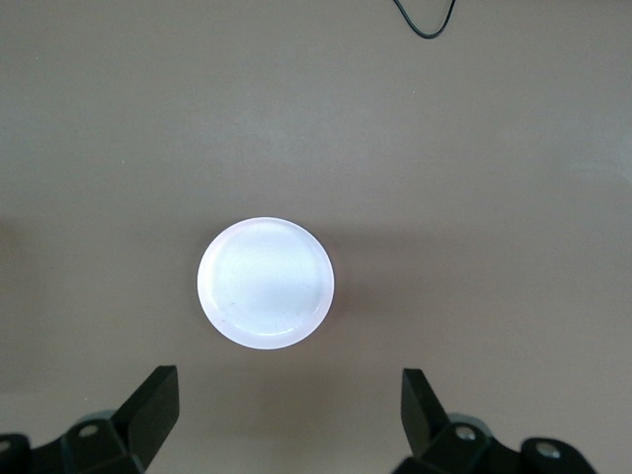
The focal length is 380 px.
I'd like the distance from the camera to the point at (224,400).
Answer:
22.0 inches.
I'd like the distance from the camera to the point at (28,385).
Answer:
21.4 inches.
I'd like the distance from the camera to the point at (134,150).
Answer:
19.7 inches.
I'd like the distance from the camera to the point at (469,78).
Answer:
19.6 inches.
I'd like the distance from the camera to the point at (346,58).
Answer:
19.3 inches.
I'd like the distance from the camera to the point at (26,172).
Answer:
19.6 inches.
